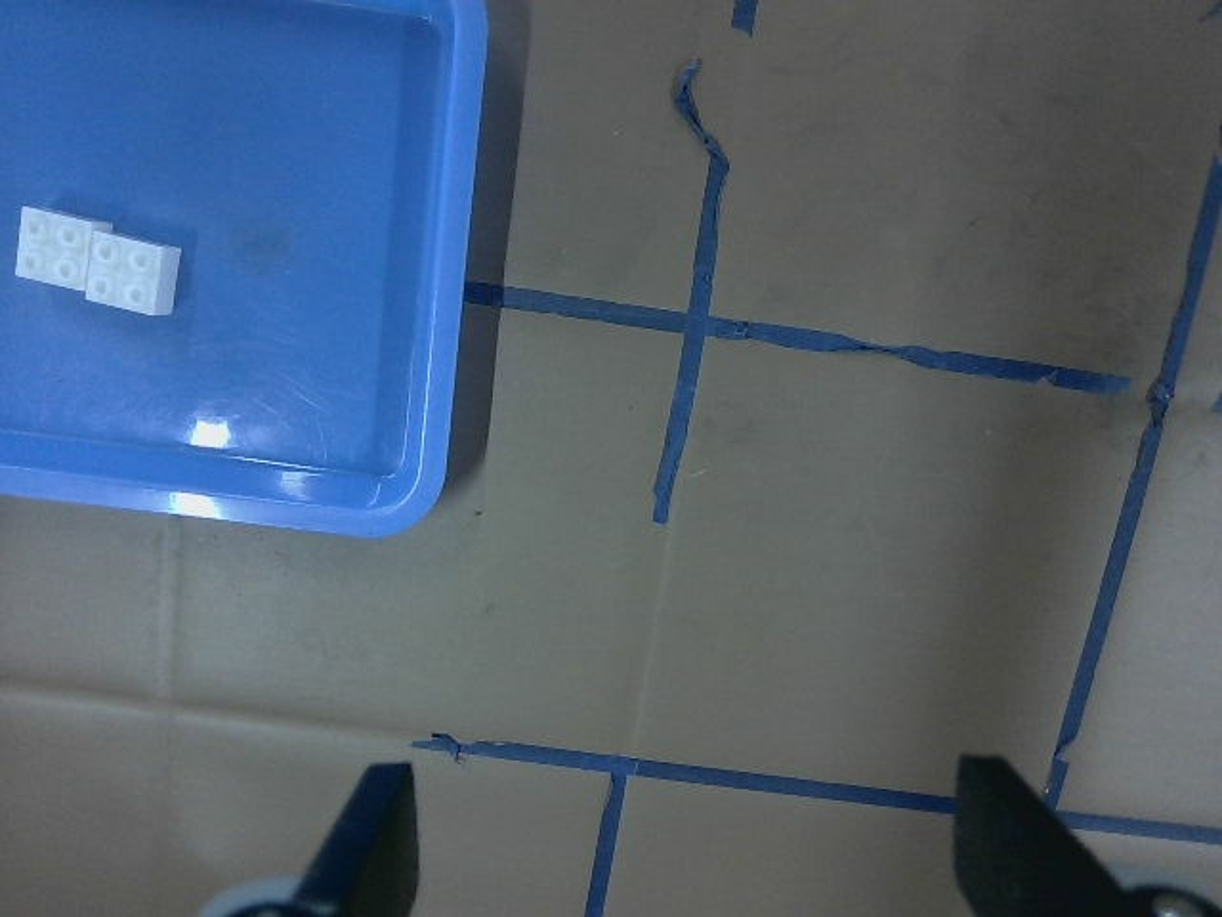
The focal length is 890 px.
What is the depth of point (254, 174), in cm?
42.0
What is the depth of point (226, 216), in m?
0.424
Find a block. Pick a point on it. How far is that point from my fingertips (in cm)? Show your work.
Where the fingertips would meet: at (680, 778), depth ≈ 16.0 cm
Block: at (134, 276), depth ≈ 40.9 cm
Ahead = object depth - fingertip depth = 40.9 - 16.0 = 24.9 cm
Right of the fingertips ≈ -23.4 cm
Down from the fingertips ≈ -14.2 cm
Straight-line distance = √(ahead² + right² + down²) = √(24.9² + (-23.4)² + (-14.2)²) = 37.0 cm
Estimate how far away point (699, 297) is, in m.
0.434
